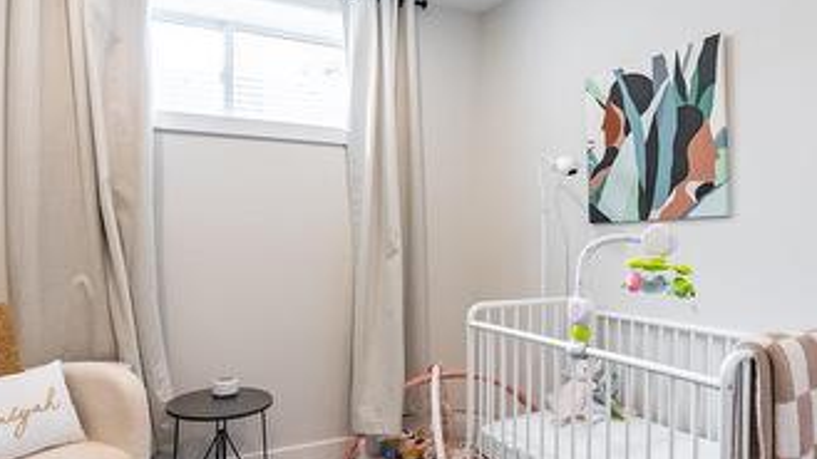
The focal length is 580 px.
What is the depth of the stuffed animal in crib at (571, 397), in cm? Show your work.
Edges: (574, 377), (574, 422)
Real span ≈ 14.7 cm
Span in the image = 422 - 377 = 45 px
Distance = focal length * real span / span in the image = 580 * 14.7 / 45 = 189.5 cm
